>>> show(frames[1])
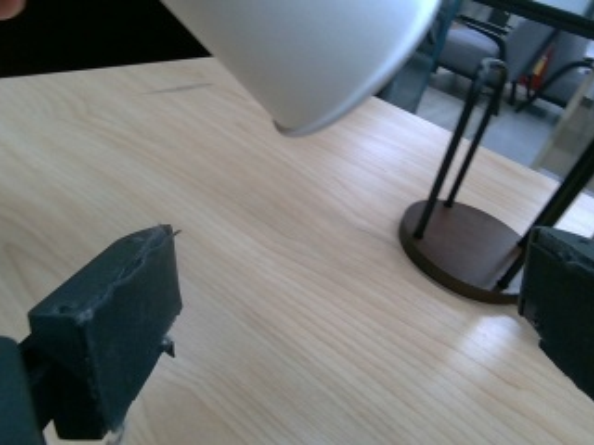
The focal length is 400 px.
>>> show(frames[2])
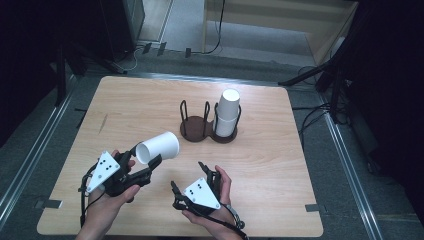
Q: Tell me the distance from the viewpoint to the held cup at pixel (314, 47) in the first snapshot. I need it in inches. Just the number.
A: 4.5
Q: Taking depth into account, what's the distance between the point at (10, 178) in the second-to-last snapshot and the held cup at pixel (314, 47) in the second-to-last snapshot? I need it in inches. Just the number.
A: 9.5
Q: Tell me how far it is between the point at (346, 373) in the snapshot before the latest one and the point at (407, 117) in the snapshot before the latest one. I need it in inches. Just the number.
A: 16.1
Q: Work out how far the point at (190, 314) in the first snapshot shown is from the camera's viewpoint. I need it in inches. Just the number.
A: 8.2
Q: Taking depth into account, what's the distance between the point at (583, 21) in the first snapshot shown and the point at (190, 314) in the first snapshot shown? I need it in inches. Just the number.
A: 43.3
